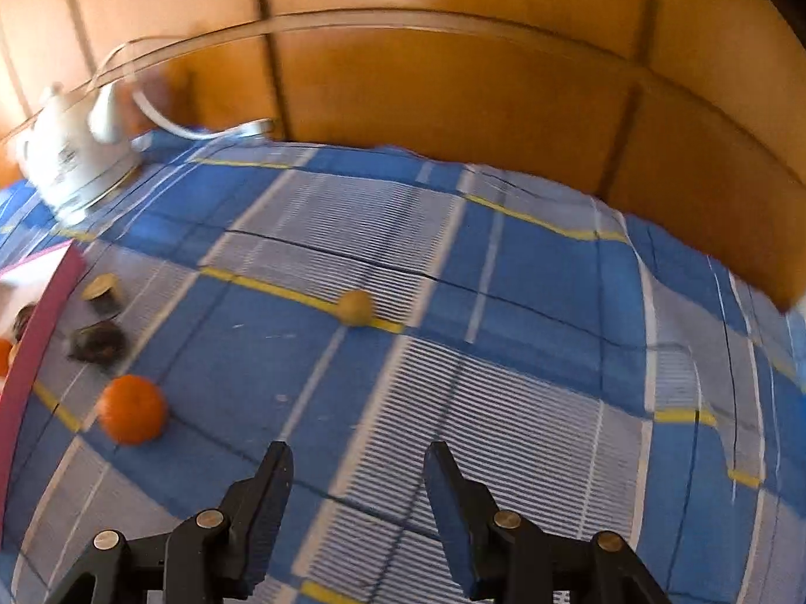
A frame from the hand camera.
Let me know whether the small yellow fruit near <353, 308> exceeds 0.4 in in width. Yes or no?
Yes

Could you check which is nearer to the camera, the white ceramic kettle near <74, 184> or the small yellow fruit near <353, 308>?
The small yellow fruit

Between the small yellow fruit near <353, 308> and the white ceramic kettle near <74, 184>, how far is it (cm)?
About 40.7 cm

